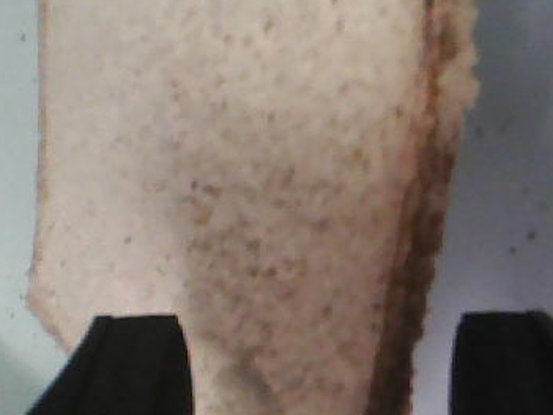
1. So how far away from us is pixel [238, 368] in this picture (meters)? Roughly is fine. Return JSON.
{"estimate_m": 0.14}
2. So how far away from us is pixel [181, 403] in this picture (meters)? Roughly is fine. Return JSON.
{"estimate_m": 0.11}
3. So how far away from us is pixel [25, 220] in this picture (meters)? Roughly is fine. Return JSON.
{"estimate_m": 0.21}
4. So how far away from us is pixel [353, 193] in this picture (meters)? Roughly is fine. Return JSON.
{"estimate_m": 0.11}
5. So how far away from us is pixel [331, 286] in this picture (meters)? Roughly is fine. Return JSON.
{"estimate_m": 0.12}
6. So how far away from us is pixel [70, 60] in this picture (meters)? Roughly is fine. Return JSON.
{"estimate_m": 0.16}
